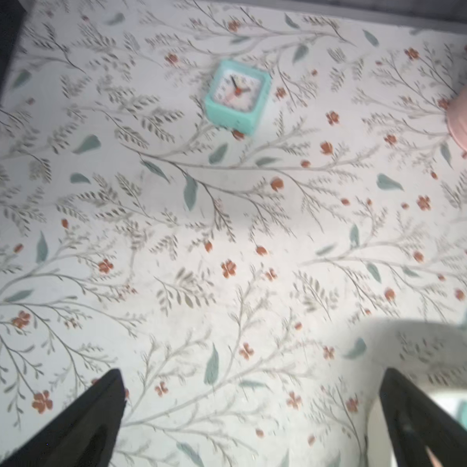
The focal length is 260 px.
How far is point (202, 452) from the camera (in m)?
0.241
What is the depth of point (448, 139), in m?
0.324
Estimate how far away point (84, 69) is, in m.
0.321
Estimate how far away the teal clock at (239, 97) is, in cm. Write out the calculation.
Actual size ≈ 6.4 cm
Edge pixels: (210, 87), (263, 106)
Size in pixels = √((263 − 210)² + (106 − 87)²) = 56 px
Distance from the camera = focal length × actual size / size in pixels = 260 × 6.4 / 56 = 29.7 cm
